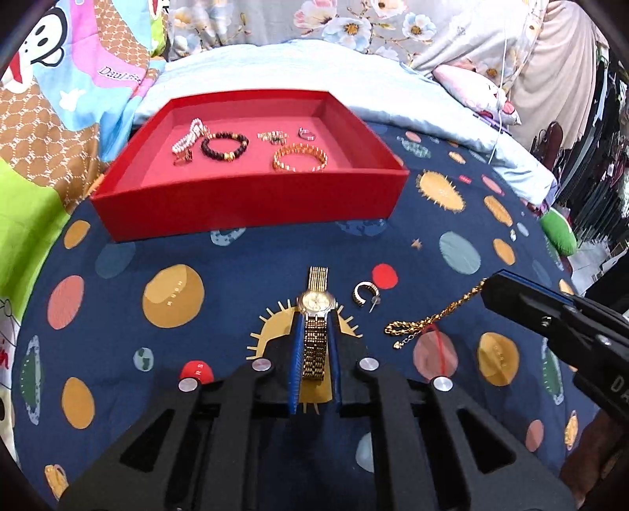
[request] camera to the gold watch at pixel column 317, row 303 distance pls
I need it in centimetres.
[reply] about 13.4 cm
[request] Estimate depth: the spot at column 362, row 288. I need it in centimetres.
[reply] about 15.9 cm
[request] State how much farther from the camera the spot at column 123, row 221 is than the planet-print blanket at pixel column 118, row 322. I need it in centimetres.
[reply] about 2.3 cm
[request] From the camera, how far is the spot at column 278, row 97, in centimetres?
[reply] about 29.4 cm
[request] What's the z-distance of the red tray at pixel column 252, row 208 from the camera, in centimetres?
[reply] about 16.3 cm
